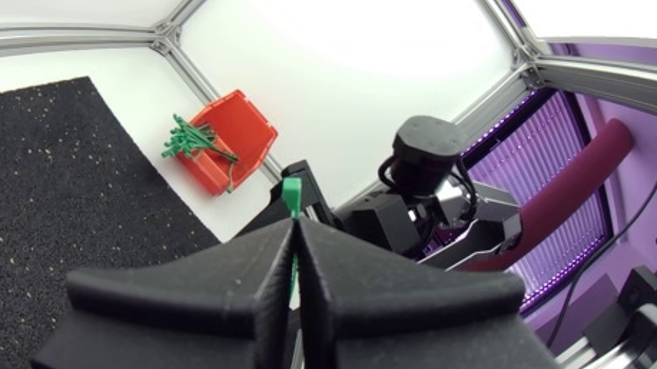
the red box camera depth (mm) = 729
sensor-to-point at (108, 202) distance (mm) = 361
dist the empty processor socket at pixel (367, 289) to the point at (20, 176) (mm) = not in view
